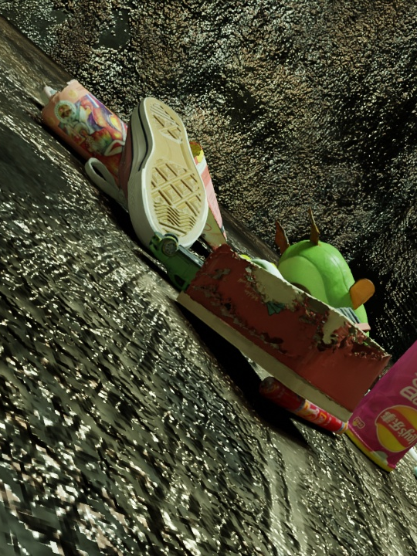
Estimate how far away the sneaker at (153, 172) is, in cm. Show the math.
Opposite edges: (128, 124), (206, 222)
True size across the line of sight ≈ 13.9 cm
Size in pixels = √((206 − 128)² + (222 − 124)²) = 125 px
Focal length ≈ 710 px
Depth = focal length × true size ÷ size in pixels = 710 × 13.9 ÷ 125 = 79.0 cm
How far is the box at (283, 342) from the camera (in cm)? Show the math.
Opposite edges: (200, 267), (368, 391)
True size across the line of sight ≈ 16.6 cm
Size in pixels = √((368 − 200)² + (391 − 267)²) = 209 px
Depth = focal length × true size ÷ size in pixels = 710 × 16.6 ÷ 209 = 56.4 cm
